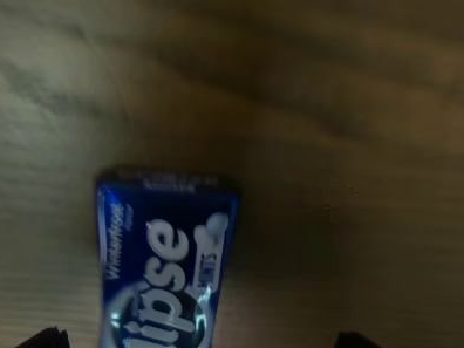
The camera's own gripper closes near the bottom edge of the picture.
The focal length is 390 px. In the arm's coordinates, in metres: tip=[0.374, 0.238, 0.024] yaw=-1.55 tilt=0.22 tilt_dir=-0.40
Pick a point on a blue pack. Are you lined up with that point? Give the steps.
Blue pack: pixel (165, 292)
Spot straight below the gripper: (204, 310)
Error right in the picture: about -0.011 m
Error up in the picture: about 0.006 m
Picture right, in the arm's axes = (cos(yaw), sin(yaw)) = (cos(-1.55), sin(-1.55)) = (0.021, -1.000)
Picture up, in the arm's axes = (-sin(yaw), cos(yaw)) = (1.000, 0.021)
Move = error right * picture right + error up * picture up = -0.011 * (0.021, -1.000) + 0.006 * (1.000, 0.021) = (0.006, 0.011) m
Goal = tip + move = (0.374, 0.238) + (0.006, 0.011) = (0.380, 0.249) m
Length of the move = sqrt(0.006^2 + 0.011^2) = 0.013 m
Lined up (within 0.02 m)? 0.013 < 0.02, so yes
